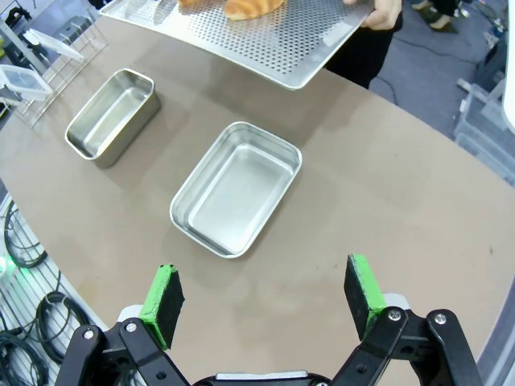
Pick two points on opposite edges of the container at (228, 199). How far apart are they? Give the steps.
Actual span ≈ 13.0 cm
Edge pixels: (199, 163), (272, 212)
Span in pixels = sqrt((272 - 199)^2 + (212 - 163)^2) = 88 px
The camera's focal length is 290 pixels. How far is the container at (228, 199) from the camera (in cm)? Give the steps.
Distance from the camera = focal length * actual span / span in pixels = 290 * 13.0 / 88 = 42.8 cm
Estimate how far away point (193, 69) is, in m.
0.547
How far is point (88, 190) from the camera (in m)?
0.487
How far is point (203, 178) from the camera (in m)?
0.453
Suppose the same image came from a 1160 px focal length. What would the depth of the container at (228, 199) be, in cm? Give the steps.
Distance from the camera = focal length * actual span / span in pixels = 1160 * 13.0 / 88 = 171.4 cm
